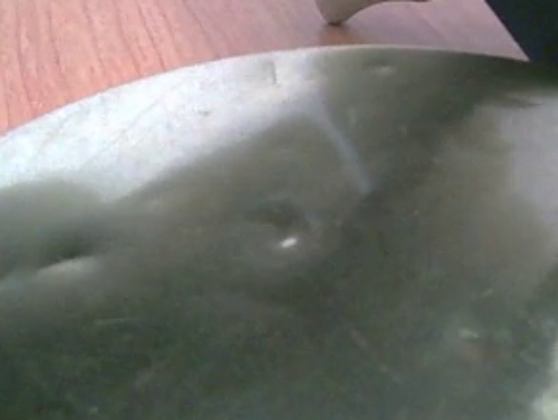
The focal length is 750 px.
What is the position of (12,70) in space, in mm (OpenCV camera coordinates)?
(-74, -39, 223)

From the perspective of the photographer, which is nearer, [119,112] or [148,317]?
[148,317]

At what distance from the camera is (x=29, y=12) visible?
25.3cm

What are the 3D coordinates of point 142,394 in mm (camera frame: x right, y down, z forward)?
(-8, 11, 45)

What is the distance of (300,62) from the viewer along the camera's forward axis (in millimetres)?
77

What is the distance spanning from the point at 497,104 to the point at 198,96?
0.028 metres

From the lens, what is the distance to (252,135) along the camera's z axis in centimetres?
6.8

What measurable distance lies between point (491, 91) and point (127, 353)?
42 mm

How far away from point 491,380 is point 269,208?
2.3 cm

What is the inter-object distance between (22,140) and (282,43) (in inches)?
6.45

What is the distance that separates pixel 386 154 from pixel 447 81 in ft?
0.045

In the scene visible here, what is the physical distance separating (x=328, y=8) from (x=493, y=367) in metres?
0.196

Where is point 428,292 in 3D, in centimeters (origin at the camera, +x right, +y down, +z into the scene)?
(1.0, 0.6, 5.0)

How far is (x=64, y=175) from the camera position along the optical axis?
6.5 centimetres

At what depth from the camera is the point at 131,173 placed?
6.5 centimetres

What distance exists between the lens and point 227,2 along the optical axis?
0.252 meters

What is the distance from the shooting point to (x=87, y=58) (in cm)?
22.6

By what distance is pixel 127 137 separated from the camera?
2.72 inches

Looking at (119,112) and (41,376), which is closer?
(41,376)

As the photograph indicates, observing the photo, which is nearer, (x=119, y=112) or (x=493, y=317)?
(x=493, y=317)

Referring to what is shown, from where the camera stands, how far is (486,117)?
0.217 feet
